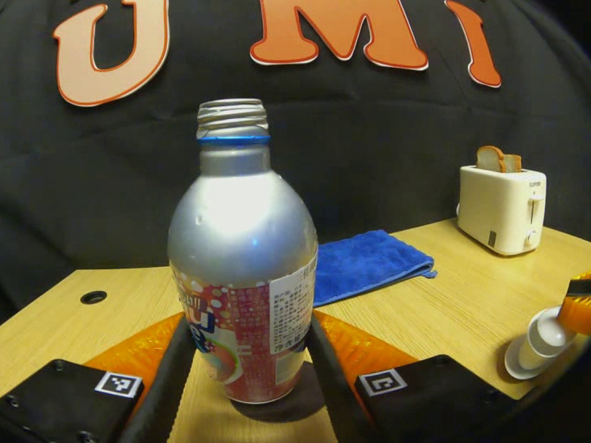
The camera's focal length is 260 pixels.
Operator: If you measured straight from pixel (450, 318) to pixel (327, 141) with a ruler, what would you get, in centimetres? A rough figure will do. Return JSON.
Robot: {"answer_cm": 35}
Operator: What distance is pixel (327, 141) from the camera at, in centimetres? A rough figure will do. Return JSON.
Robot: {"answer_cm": 40}
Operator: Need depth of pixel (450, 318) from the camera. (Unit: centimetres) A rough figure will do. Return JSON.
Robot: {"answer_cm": 26}
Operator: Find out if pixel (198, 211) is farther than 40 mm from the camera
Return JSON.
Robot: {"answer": true}
